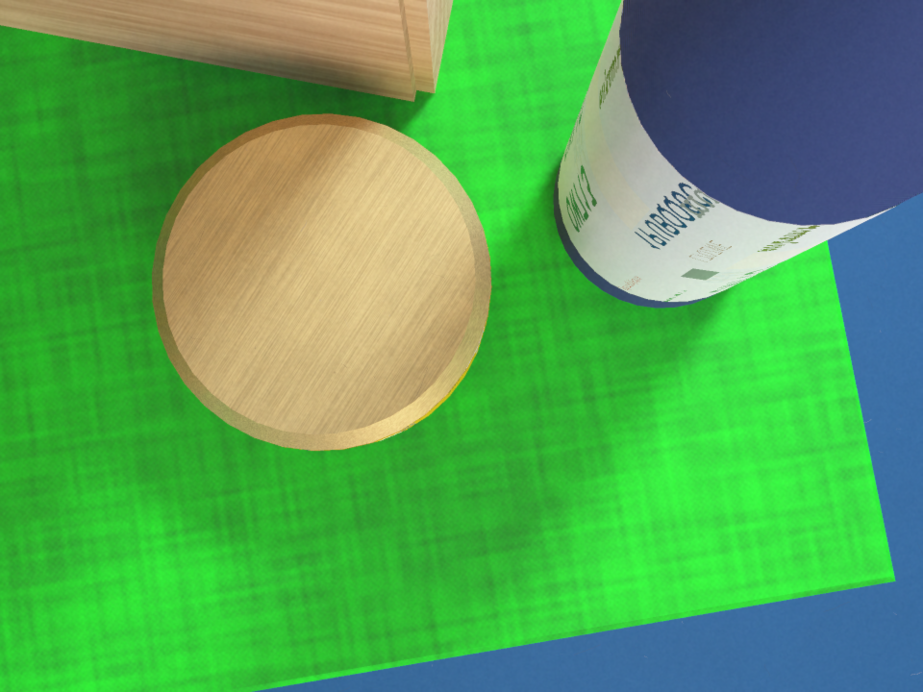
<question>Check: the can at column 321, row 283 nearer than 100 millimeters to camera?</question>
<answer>no</answer>
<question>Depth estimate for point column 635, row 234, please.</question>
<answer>about 196 millimeters</answer>
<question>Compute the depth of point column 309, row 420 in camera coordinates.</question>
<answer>about 227 millimeters</answer>
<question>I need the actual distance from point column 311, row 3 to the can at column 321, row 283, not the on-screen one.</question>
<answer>about 65 millimeters</answer>
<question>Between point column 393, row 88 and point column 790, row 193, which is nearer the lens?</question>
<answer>point column 790, row 193</answer>
